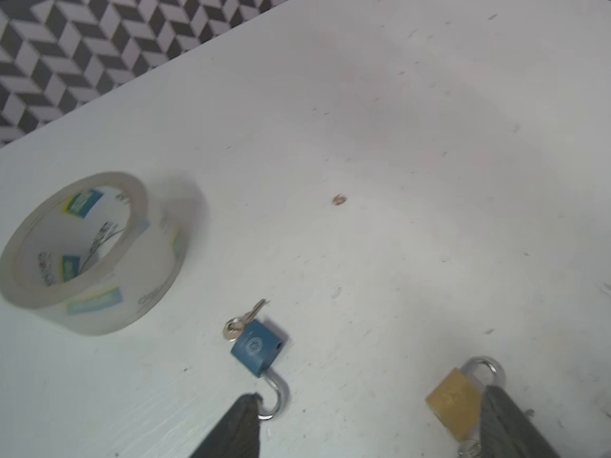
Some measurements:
The blue padlock @ (x=259, y=345) reaches the silver key @ (x=238, y=323) after moving, by the camera's directions, 19 mm to the left, 8 mm up and 18 mm forward.
Considering only the image's vertical axis, the way the silver key lies from the brass padlock @ (x=453, y=400) is up.
The horizontal direction the brass padlock @ (x=453, y=400) must move in the image to reach the silver key is left.
